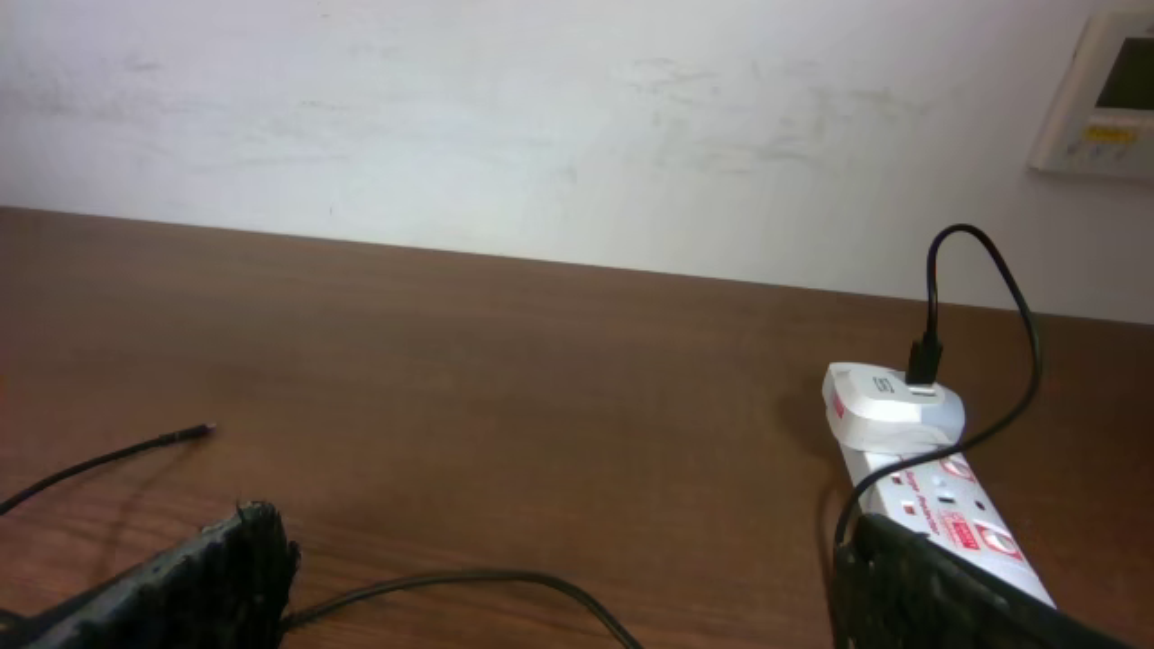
Question: With columns numbered from the right edge, is the column shift that would bring the socket strip to the centre positive or negative?
Answer: Positive

Question: Should the camera swing left or right to bring the socket strip toward the centre of the view?
Answer: Right

Question: Before grasping, the arm should get the white adapter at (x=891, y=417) into the image centre. Should the camera yaw left or right?
Answer: Right

